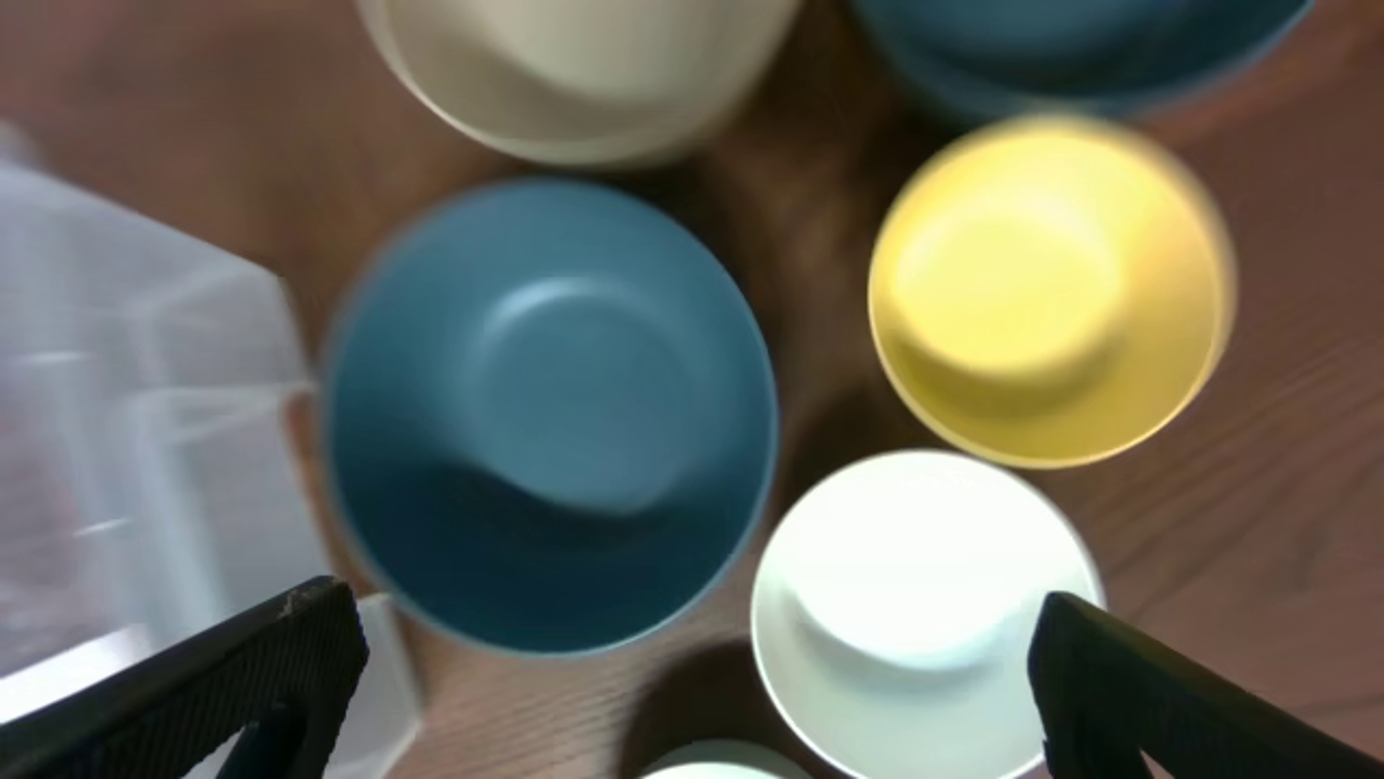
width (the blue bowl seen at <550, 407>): 16.6 centimetres
